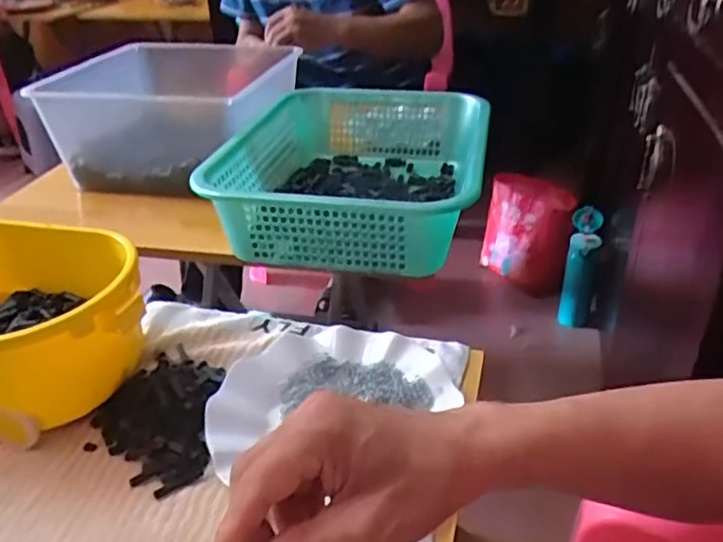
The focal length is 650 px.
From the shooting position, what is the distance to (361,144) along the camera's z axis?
955 millimetres

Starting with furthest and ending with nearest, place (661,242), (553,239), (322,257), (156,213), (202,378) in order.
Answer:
(553,239) > (661,242) > (156,213) > (322,257) > (202,378)

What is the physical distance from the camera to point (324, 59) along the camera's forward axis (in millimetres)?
1327

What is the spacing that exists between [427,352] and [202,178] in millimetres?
296

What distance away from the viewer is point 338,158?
0.93 m

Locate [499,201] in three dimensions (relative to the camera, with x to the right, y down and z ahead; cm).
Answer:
(33.3, -16.8, 156.2)

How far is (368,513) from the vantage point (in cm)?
29.2

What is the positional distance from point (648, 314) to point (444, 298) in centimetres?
48.2

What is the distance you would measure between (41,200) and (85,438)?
1.729 feet

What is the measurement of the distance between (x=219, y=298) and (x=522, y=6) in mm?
1182

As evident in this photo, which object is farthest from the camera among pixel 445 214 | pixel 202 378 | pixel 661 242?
pixel 661 242

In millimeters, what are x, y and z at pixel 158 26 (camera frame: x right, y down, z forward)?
(-740, -894, 2361)

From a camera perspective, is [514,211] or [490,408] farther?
[514,211]

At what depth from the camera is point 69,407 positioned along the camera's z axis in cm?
47.7

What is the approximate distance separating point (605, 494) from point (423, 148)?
0.65 metres

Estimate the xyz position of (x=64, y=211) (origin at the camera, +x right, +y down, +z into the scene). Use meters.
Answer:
(-0.417, -0.083, 0.906)

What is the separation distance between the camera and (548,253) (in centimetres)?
155.5

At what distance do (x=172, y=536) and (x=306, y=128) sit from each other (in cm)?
65.1

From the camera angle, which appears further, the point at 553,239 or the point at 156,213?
the point at 553,239

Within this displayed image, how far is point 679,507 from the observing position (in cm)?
36.3

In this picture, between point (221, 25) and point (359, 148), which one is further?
point (221, 25)

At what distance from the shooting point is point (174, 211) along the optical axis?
839 millimetres

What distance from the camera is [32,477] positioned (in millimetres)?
457
